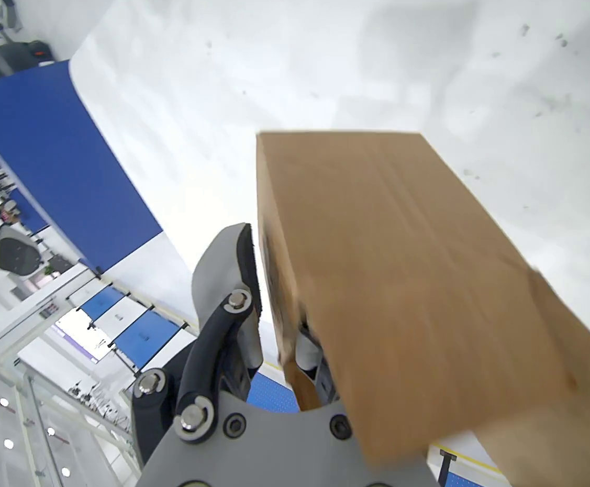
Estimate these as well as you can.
**Where along the depth axis is pixel (330, 96), counting from the camera? Round it. Spell it out.**
twenty-two centimetres

**So how far away from us is pixel (94, 213) in this picture? Round it. Spell it out.**
eighty centimetres

**If I'm looking through this camera, how far away is pixel (171, 280)? Round it. Spell it out.**
three hundred thirty-seven centimetres

**Tell which is farther away: pixel (108, 20) or pixel (106, 235).**
pixel (106, 235)

**What is the depth value of pixel (208, 29)? Round it. Spell it out.**
twenty-four centimetres

**Not the pixel distance, the real one: how far is pixel (94, 213) from pixel (106, 235)? Round it. Spell it out.**
eight centimetres

